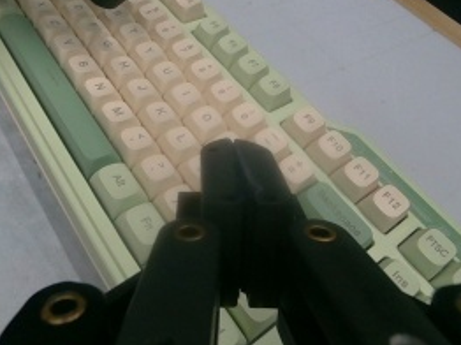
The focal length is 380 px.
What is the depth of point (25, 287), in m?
0.159
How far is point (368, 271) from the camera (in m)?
0.063
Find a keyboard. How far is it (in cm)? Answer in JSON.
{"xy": [132, 81], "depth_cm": 20.1}
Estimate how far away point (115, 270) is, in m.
0.151
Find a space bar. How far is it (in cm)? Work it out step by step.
Pixel: (92, 150)
Edge pixels: (41, 101), (69, 83)
Size in the image = √((69 − 41)² + (101 − 83)²) = 33 px
Physical size ≈ 1.6 cm
Depth = focal length × physical size ÷ size in the image = 380 × 1.6 ÷ 33 = 18.4 cm
